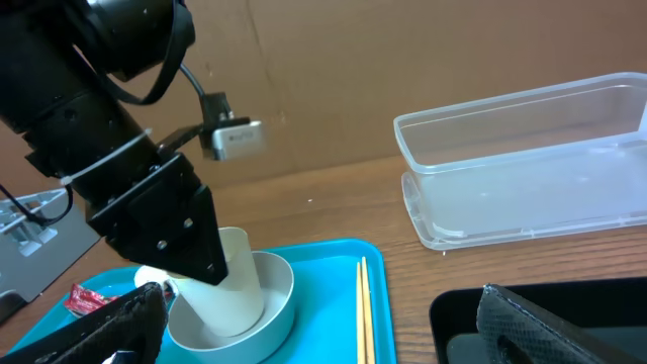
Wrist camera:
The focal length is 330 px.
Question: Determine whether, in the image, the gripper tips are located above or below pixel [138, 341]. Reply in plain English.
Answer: In the image, the gripper tips are above pixel [138, 341].

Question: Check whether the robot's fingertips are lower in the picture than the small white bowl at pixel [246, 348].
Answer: No.

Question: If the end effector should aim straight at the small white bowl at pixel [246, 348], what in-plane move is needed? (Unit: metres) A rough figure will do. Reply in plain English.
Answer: Centering the claw on the small white bowl at pixel [246, 348] means moving it 0.06 metres to the left and 0.17 metres down.

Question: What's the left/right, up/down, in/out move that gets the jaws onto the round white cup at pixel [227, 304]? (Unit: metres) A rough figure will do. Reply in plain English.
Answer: To land the fingertips on the round white cup at pixel [227, 304], translate the gripper 0.08 metres to the left, 0.15 metres down and 0.15 metres forward.

